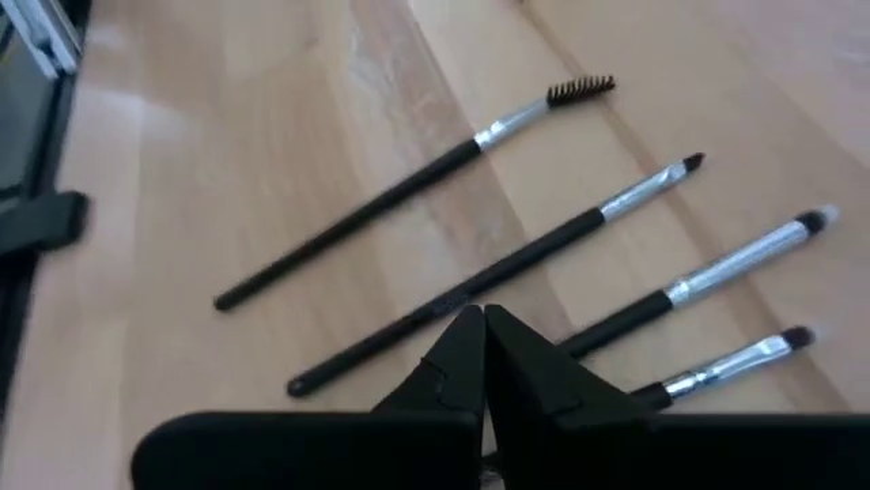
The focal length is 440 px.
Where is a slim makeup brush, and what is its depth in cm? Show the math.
Position in the image: (581, 89)
Edge pixels: (214, 300), (602, 76)
Size in pixels = √((602 - 214)² + (300 - 76)²) = 448 px
Physical size ≈ 15.5 cm
Distance = focal length × physical size / size in pixels = 440 × 15.5 / 448 = 15.2 cm
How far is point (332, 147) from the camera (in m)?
0.172
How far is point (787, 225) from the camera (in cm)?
11.7
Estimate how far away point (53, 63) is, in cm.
25.0
